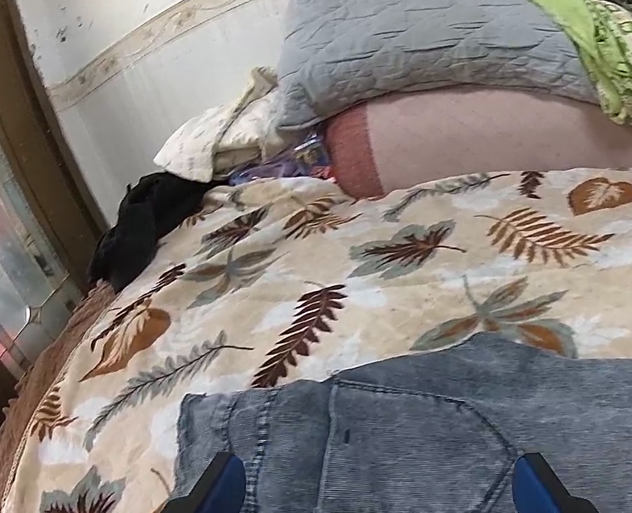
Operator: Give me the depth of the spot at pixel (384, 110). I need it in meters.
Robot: 0.728 meters
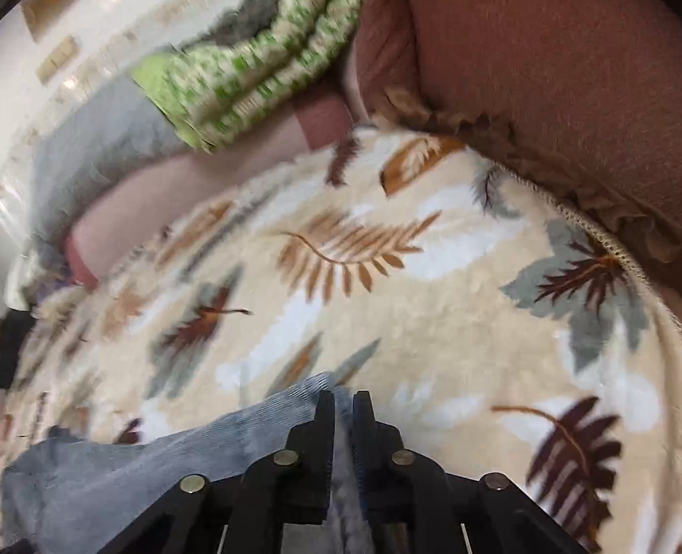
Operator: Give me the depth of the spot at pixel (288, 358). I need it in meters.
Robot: 0.218 meters
